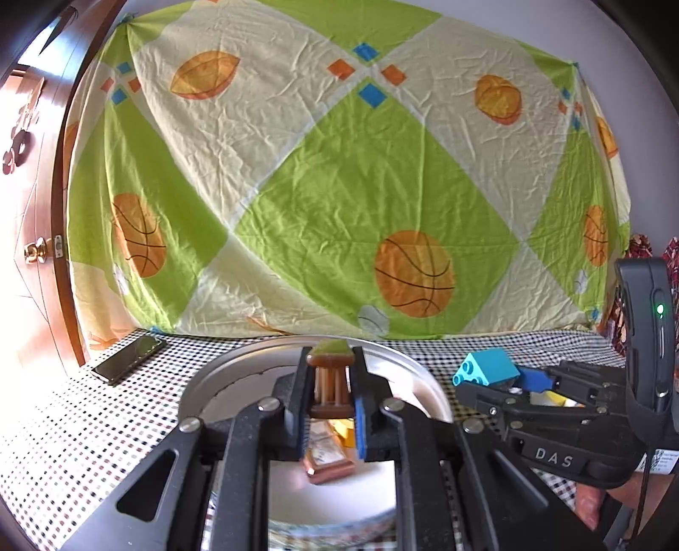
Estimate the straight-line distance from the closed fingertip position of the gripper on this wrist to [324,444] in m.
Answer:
0.140

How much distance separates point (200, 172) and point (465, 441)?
467mm

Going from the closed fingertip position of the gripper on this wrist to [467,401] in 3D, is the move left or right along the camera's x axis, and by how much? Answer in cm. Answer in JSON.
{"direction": "right", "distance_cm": 9.4}

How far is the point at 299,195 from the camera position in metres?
0.382

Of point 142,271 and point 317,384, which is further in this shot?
point 142,271

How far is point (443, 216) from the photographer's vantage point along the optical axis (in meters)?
0.397

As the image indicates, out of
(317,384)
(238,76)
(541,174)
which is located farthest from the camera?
(541,174)

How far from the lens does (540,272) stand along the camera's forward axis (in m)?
0.432

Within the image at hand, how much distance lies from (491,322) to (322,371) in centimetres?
51.5

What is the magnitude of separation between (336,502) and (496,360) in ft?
0.572

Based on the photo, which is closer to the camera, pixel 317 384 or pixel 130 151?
pixel 317 384

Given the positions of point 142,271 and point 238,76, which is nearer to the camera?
point 238,76

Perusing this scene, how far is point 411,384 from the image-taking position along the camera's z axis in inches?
11.42

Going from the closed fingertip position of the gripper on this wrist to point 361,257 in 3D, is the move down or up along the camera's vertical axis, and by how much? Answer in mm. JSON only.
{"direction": "up", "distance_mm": 86}

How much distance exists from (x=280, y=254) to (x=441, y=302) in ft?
0.986

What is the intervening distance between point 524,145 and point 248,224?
561 mm

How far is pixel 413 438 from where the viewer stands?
0.205 ft

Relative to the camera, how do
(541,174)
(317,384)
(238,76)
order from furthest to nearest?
1. (541,174)
2. (238,76)
3. (317,384)

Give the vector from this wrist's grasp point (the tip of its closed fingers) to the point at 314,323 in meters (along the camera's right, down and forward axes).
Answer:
(-0.033, 0.029, 0.347)

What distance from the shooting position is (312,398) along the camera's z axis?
0.095 metres

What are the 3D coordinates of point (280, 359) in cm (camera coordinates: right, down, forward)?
(-7.3, 9.9, 35.1)

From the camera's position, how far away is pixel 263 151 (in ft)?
1.172

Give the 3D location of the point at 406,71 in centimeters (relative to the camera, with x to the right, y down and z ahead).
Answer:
(13.0, -38.2, 32.0)

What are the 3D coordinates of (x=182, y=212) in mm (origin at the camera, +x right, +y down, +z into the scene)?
(-264, -137, 390)

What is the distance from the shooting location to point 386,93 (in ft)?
1.095

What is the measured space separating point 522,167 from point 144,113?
75.5 centimetres

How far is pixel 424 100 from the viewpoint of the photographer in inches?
13.28
